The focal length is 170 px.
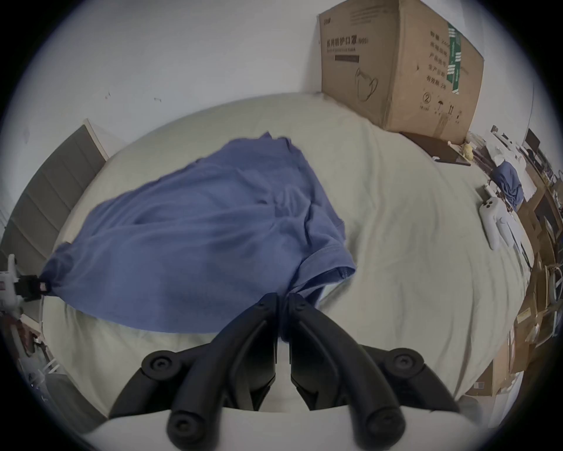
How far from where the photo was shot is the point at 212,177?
0.832ft

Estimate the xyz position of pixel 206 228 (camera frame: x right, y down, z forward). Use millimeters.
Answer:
(-93, 3, 193)

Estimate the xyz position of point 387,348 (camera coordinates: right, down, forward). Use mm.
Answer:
(104, 121, 113)

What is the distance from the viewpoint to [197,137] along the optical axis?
0.426m

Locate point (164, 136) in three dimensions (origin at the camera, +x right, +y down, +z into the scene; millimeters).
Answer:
(-496, -383, 532)

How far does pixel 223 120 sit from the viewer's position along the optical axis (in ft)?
1.610

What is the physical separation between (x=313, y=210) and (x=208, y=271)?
0.446 feet

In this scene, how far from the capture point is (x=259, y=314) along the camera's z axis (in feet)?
0.267

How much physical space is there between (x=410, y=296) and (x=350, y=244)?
0.095m

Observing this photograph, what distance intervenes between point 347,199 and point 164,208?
279mm

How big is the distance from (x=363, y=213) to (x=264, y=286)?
0.156 meters

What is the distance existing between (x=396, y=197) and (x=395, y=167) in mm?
92

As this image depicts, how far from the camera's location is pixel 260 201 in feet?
0.702

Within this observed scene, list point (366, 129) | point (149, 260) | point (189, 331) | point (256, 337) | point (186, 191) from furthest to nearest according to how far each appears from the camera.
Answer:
point (366, 129) → point (186, 191) → point (149, 260) → point (189, 331) → point (256, 337)

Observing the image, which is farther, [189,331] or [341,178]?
[341,178]

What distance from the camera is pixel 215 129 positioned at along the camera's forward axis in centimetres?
43.8

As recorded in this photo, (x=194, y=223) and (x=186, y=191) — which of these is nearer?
(x=194, y=223)

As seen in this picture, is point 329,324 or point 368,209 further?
point 368,209

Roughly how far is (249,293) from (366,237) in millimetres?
147

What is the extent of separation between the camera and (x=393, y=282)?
0.498 ft

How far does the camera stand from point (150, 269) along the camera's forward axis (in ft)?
0.539

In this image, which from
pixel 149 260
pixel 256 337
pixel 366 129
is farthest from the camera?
pixel 366 129

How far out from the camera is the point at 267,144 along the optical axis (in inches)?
11.12
